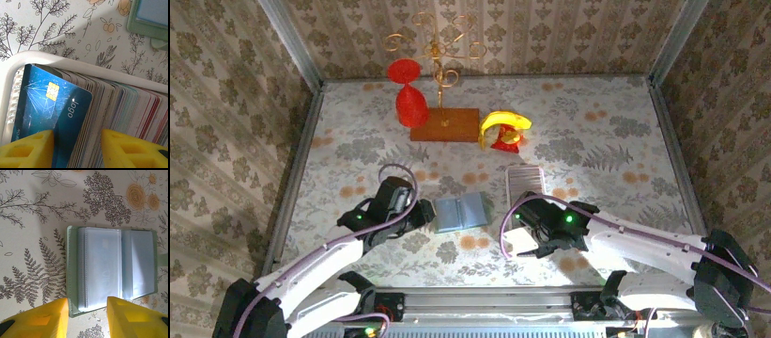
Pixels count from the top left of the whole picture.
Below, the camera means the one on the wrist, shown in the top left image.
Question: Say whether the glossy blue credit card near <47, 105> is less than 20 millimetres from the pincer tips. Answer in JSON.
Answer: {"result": false}

